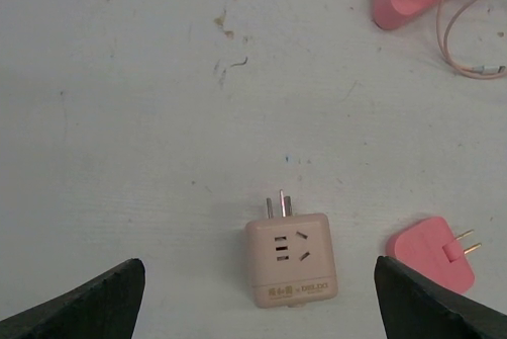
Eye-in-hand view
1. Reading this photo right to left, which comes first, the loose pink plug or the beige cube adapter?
the loose pink plug
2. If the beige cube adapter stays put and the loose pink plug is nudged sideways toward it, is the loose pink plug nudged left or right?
left
